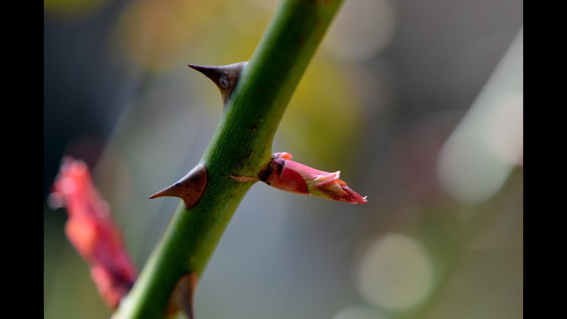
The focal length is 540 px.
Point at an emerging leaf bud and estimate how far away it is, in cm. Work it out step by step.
Location: (308, 180)
Edge pixels: (267, 168), (366, 201)
Apparent size = √((366 − 267)² + (201 − 168)²) = 104 px
Actual size ≈ 1.1 cm
Distance = focal length × actual size ÷ apparent size = 540 × 1.1 ÷ 104 = 5.7 cm
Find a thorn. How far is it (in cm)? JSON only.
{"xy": [187, 187], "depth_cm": 5.8}
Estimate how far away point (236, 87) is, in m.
0.055
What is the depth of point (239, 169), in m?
0.056
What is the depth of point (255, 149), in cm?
5.5
